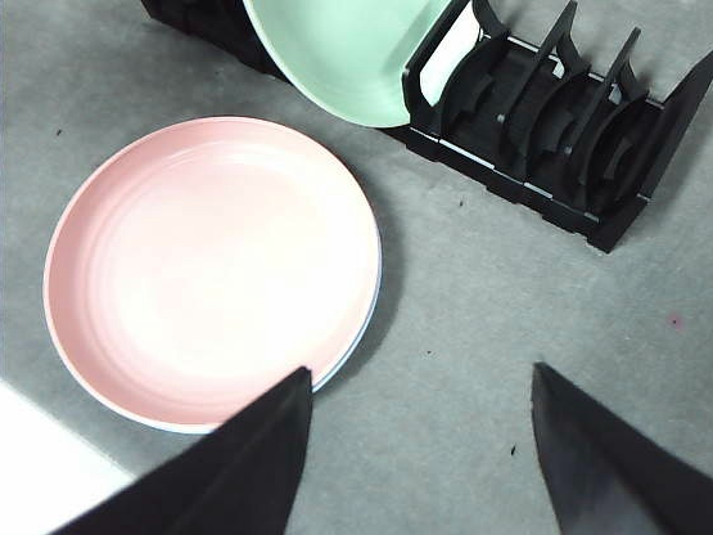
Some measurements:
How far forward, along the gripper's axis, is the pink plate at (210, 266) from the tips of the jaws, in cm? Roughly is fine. The remaining forward travel before the fingers are even with the pink plate at (210, 266) is 25 cm.
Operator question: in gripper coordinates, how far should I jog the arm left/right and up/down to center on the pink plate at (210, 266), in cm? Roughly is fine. To center the pink plate at (210, 266) on the tool axis, the gripper moves 14 cm left and 8 cm down.
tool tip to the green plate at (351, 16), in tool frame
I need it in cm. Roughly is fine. The arm brings its fingertips to the green plate at (351, 16) by translating the gripper 4 cm left, 7 cm up and 31 cm forward.
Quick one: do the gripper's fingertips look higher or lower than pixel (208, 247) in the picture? The gripper's fingertips are lower in the picture.
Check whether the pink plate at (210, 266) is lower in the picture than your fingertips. No.
